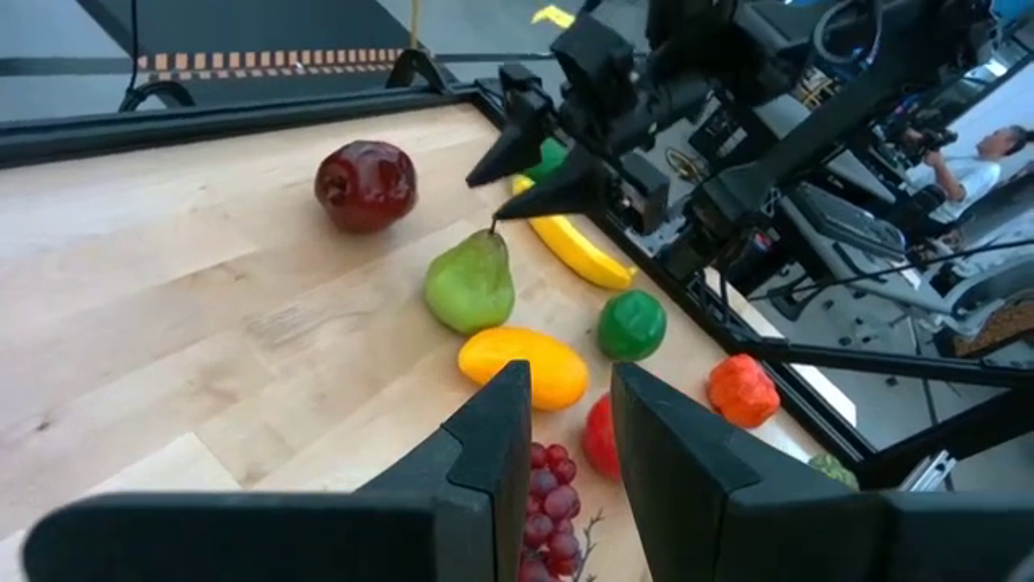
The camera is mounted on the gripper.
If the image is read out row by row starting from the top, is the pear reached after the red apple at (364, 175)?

yes

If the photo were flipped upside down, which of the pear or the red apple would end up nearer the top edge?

the pear

